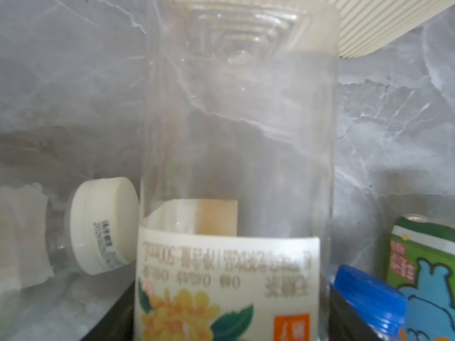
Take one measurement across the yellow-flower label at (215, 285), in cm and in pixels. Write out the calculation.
Physical size ≈ 5.3 cm
Edge pixels: (137, 283), (319, 289)
Size in pixels = sqrt((319 - 137)^2 + (289 - 283)^2) = 182 px
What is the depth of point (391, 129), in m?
0.157
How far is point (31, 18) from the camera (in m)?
0.125
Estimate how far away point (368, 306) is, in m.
0.100
